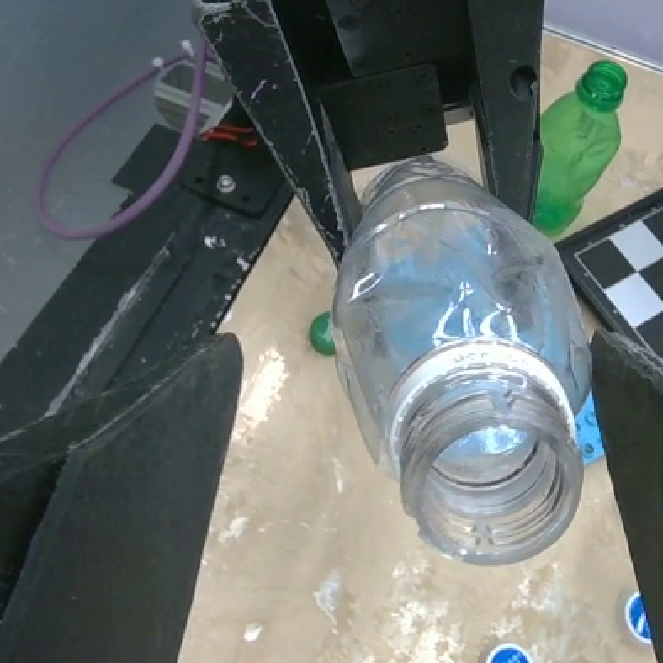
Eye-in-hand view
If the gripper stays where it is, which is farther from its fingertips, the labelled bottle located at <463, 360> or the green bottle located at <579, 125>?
The green bottle
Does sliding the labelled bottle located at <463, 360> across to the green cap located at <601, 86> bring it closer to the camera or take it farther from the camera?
Farther
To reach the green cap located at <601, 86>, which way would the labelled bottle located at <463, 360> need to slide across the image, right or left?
Right
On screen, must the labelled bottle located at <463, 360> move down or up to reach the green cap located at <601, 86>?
Up
